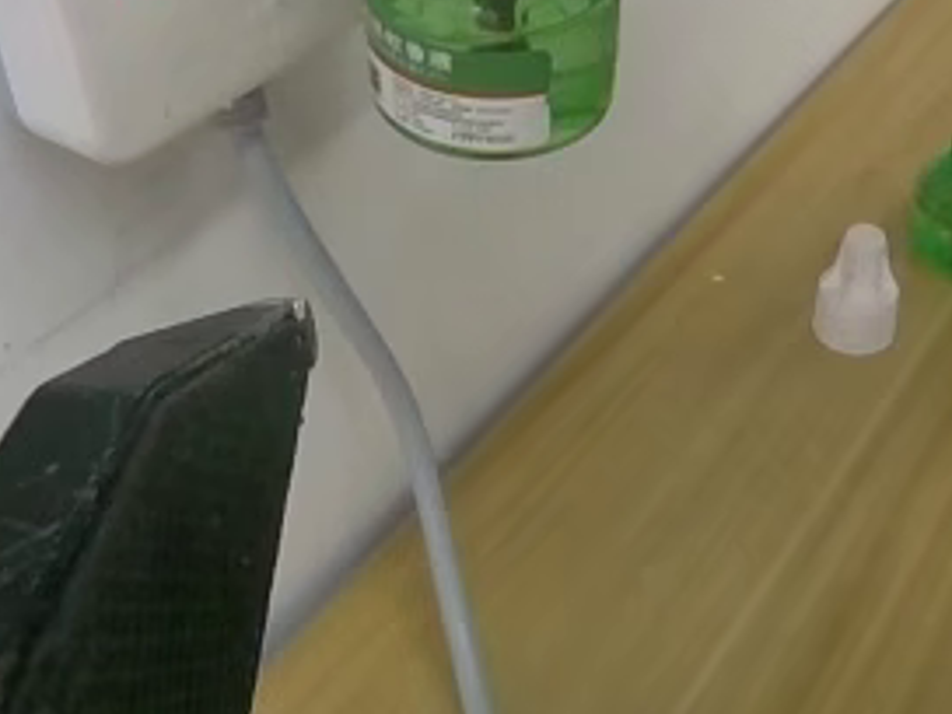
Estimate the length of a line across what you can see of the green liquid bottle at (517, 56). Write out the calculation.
Physical span ≈ 3.9 cm
Edges: (371, 55), (616, 58)
Span in pixels = √((616 - 371)² + (58 - 55)²) = 245 px
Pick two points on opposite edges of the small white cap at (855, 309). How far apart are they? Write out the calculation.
Physical span ≈ 4.2 cm
Edges: (855, 225), (855, 355)
Span in pixels = 355 - 225 = 130 px
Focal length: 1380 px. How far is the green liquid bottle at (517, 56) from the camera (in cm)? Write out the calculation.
Distance = focal length · physical span / span in pixels = 1380 · 3.9 / 245 = 22.0 cm
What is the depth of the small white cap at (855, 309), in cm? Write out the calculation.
Distance = focal length · physical span / span in pixels = 1380 · 4.2 / 130 = 44.6 cm
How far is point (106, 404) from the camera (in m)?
0.077
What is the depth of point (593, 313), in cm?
45.3
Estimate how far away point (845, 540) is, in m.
0.385
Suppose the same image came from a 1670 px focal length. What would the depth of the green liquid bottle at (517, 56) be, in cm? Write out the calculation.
Distance = focal length · physical span / span in pixels = 1670 · 3.9 / 245 = 26.6 cm
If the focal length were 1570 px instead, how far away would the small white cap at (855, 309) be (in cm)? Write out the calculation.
Distance = focal length · physical span / span in pixels = 1570 · 4.2 / 130 = 50.7 cm
